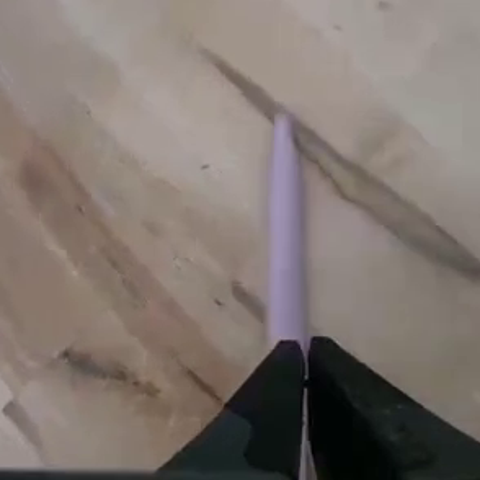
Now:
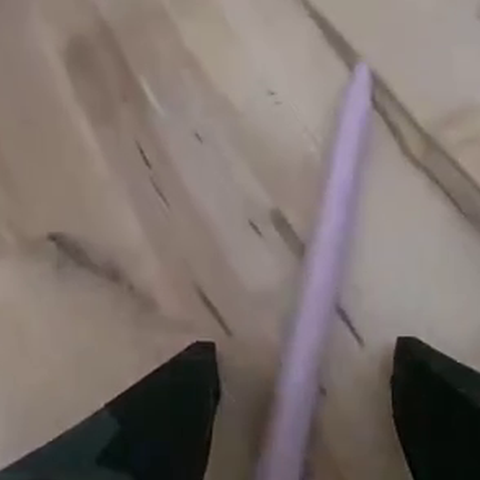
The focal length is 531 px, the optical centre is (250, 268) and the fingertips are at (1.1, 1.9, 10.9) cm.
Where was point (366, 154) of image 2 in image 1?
[302, 203]
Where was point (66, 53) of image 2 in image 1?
[21, 179]
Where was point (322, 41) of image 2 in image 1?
[238, 97]
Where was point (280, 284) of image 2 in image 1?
[251, 347]
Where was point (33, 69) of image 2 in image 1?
[0, 204]
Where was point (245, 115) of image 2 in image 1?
[185, 193]
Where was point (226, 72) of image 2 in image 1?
[159, 157]
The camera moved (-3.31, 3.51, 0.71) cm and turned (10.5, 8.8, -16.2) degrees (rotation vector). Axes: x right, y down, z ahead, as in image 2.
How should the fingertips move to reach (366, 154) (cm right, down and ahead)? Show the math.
In image 1: (302, 203)
Lens distortion: small
Without the rotation = (302, 203) rotated by (-10.5, -8.8, 16.2) degrees = (223, 305)
Disparity in y = 305 - 154 = 151 px
Pixels from centre = 305 - 268 = 37 px
Depth = (focal length * move down - pixels from centre * move ahead) / disparity = (531 * 3.51 - 37 * 0.71) / 151 = (1863.81 - 26.27) / 151 = 1837.54 / 151 = 12.2 cm
Right of the camera = (x - centre x) * depth / focal length = (366 - 250) * 12.2 / 531 = 2.7 cm
Down from the camera = (y - centre y) * depth / focal length = (154 - 268) * 12.2 / 531 = -2.6 cm
Offset = (right, down, depth) - fingertips = (2.7, -2.6, 12.2) - (1.1, 1.9, 10.9) = (1.6, -4.5, 1.3) cm
Between the fingers? no
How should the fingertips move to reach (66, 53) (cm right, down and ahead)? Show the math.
In image 1: (21, 179)
Lens distortion: small
Without the rotation = (21, 179) rotated by (-10.5, -8.8, 16.2) degrees = (-52, 198)
Disparity in y = 198 - 53 = 145 px
Pixels from centre = 198 - 268 = -70 px
Depth = (focal length * move down - pixels from centre * move ahead) / disparity = (531 * 3.51 - (-70) * 0.71) / 145 = (1863.81 - (-49.7)) / 145 = 1913.51 / 145 = 13.2 cm
Right of the camera = (x - centre x) * depth / focal length = (66 - 250) * 13.2 / 531 = -4.6 cm
Down from the camera = (y - centre y) * depth / focal length = (53 - 268) * 13.2 / 531 = -5.3 cm
Offset = (right, down, depth) - fingertips = (-4.6, -5.3, 13.2) - (1.1, 1.9, 10.9) = (-5.7, -7.2, 2.3) cm
Between the fingers? no
